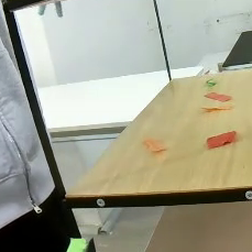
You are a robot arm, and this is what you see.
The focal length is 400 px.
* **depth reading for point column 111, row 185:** 0.3 metres.
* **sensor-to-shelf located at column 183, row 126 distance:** 0.4 metres.
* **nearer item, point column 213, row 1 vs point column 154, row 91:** Point column 154, row 91.
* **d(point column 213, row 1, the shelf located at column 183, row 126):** 3.1 metres.
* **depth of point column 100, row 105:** 1.3 metres.
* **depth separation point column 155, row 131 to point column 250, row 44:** 1.7 metres.
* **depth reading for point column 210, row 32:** 3.3 metres.
